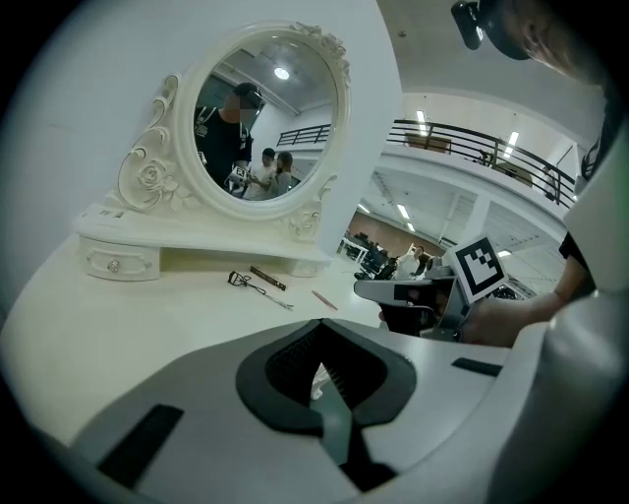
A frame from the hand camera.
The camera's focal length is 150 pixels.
From the camera's point of view, is the curler at (x=236, y=280) more than 0.1 m away?
Answer:
yep
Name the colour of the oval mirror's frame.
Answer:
Cream white
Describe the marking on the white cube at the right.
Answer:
A black-and-white square fiducial marker
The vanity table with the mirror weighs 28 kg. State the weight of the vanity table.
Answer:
28 kg
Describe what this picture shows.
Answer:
A fisheye view from a gripper shows a white vanity table with an ornate oval mirror and a few small cosmetic tools on it, with people and a railed balcony in the large room beyond.
